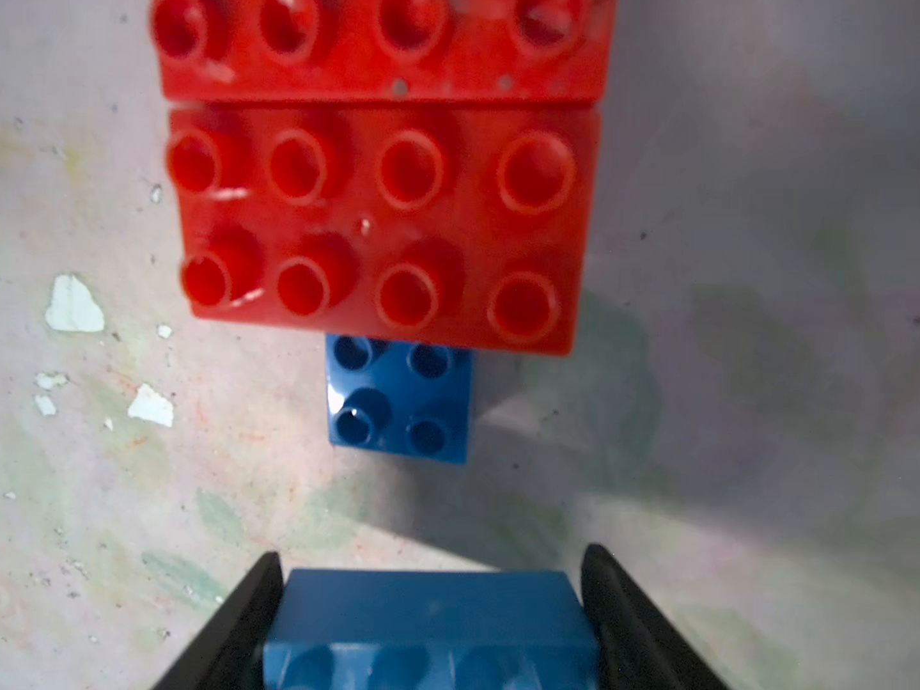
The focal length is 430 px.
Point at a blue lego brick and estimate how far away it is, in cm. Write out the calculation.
Location: (366, 630)
Edge pixels: (270, 629), (591, 629)
Size in pixels = 591 - 270 = 321 px
Real size: about 6.0 cm
Depth = focal length * real size / size in pixels = 430 * 6.0 / 321 = 8.0 cm
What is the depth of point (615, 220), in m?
0.09
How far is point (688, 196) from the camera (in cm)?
8.9
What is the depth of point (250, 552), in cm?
14.0
